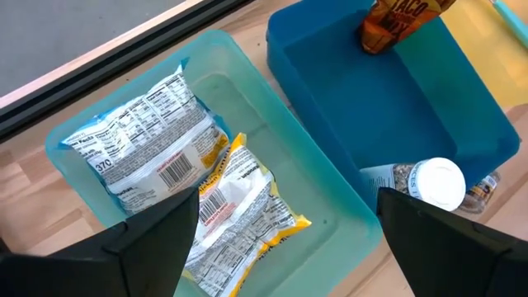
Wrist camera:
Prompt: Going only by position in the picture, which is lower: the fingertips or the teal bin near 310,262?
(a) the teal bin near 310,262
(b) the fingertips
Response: (a)

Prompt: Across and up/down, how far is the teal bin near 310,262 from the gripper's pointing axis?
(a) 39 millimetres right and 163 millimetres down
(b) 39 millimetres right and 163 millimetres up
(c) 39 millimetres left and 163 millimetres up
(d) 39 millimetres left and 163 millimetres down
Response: (a)

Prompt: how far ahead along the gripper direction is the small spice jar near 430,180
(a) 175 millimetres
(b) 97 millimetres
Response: (b)

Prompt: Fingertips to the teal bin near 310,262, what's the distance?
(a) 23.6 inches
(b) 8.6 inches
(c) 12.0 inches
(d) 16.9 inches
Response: (b)

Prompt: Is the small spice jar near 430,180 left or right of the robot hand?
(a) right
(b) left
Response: (a)

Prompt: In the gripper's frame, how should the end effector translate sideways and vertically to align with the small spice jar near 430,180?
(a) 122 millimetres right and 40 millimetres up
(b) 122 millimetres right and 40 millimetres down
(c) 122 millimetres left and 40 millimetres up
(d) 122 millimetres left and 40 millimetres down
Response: (b)

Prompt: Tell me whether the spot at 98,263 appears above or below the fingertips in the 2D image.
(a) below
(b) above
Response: (a)

